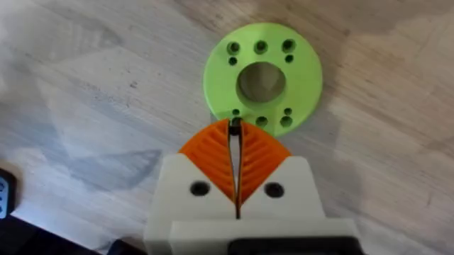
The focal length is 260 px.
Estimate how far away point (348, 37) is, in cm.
19.1
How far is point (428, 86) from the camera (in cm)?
19.7
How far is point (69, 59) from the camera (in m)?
0.230
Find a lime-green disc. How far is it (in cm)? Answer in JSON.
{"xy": [264, 42], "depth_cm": 18.5}
